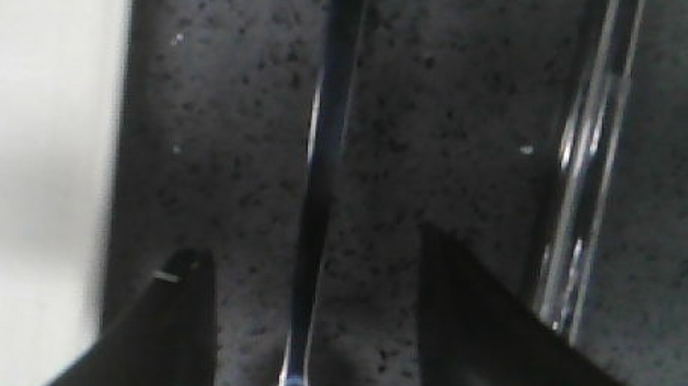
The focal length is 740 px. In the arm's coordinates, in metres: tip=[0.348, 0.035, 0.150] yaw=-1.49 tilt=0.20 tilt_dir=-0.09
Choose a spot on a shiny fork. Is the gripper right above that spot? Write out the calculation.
Shiny fork: at (334, 101)
Going straight down, the gripper lands at: (318, 230)
Offset right in the picture ≈ 0.003 m
Offset up in the picture ≈ 0.026 m
Picture right, in the arm's axes = (cos(yaw), sin(yaw)) = (cos(-1.49), sin(-1.49)) = (0.081, -0.997)
Picture up, in the arm's axes = (-sin(yaw), cos(yaw)) = (0.997, 0.081)
Move = offset right * picture right + offset up * picture up = 0.003 * (0.081, -0.997) + 0.026 * (0.997, 0.081) = (0.026, -0.001) m
Target = tip + move = (0.348, 0.035) + (0.026, -0.001) = (0.374, 0.034) m
Distance to move = sqrt(0.026^2 + (-0.001)^2) = 0.026 m
Lined up (within 0.02 m)? 0.026 >= 0.02, so no
